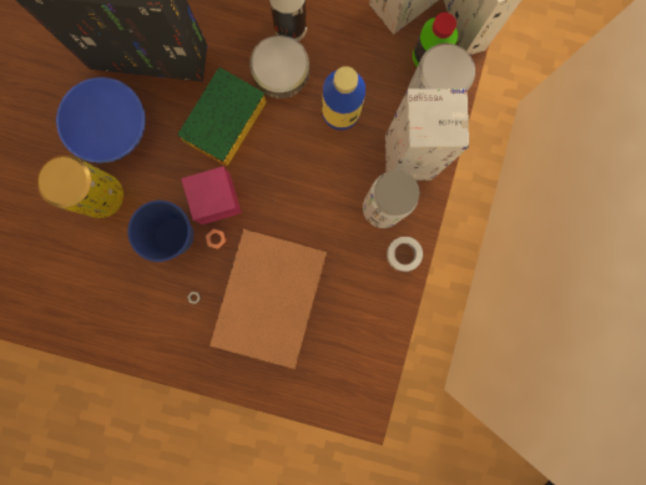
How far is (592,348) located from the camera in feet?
2.836

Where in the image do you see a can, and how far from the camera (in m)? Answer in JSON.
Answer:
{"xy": [79, 187], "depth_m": 0.674}

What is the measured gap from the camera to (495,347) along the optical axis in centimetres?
129.6

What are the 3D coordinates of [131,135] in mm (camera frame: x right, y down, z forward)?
(-279, -157, 798)

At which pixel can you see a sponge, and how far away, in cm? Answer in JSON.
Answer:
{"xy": [222, 116], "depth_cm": 76.7}

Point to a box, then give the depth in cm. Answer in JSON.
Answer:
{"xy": [428, 131], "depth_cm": 60.4}

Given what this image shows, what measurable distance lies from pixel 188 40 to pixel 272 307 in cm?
37.4

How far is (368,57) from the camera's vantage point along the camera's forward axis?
81.6 centimetres

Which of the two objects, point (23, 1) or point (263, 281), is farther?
point (263, 281)

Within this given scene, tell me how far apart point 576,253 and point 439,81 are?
0.507 meters

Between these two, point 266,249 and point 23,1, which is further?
point 266,249

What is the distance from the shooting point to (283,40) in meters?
0.780

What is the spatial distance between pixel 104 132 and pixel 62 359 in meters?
1.064

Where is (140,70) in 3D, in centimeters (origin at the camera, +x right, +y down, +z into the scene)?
(-26.4, -24.9, 79.0)

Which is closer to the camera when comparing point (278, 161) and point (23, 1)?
point (23, 1)

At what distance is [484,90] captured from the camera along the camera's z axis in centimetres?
169.1

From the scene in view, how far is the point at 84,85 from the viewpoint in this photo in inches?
30.43

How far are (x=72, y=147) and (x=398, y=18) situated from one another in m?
0.495

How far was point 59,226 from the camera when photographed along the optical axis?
0.793 m

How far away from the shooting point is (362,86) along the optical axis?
70.8 centimetres
